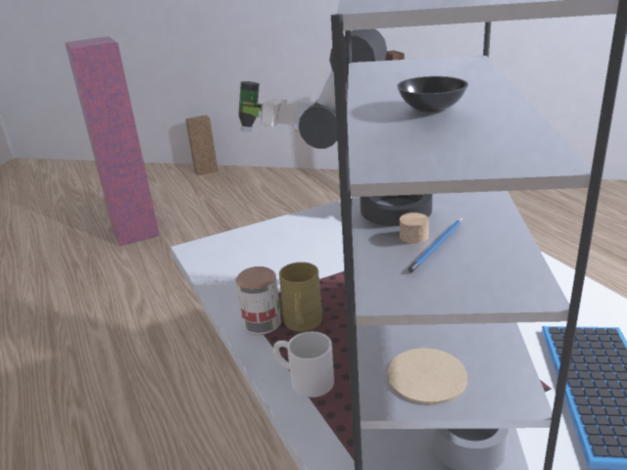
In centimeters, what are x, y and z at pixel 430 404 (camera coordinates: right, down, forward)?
(13.8, 20.1, 70.7)

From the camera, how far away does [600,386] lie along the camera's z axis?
91.4 centimetres

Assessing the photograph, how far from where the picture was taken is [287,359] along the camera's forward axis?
1045 mm

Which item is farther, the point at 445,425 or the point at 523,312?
the point at 445,425

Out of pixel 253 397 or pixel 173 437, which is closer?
pixel 173 437

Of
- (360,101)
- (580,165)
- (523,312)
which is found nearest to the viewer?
(580,165)

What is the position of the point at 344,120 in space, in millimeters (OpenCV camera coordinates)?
(27, -99, 519)

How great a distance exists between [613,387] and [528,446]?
18.1 centimetres

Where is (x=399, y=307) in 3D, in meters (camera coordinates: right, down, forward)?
(0.090, 0.077, 0.629)

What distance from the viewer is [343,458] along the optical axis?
847 millimetres

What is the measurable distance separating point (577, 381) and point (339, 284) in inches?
19.43

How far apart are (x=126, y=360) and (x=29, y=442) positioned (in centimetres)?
42.6

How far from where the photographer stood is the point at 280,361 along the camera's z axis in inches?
39.43

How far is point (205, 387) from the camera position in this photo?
2050mm

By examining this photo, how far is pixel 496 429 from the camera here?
83.0cm

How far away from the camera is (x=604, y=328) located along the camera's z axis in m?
1.04

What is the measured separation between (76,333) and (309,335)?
1692mm

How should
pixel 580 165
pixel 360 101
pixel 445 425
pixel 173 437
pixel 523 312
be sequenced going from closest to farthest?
pixel 580 165 → pixel 523 312 → pixel 445 425 → pixel 360 101 → pixel 173 437

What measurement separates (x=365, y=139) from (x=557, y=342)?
578 millimetres

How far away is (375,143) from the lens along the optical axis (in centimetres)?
64.4

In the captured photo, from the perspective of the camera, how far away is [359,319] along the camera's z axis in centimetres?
62.4

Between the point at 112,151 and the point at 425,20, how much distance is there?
8.364ft
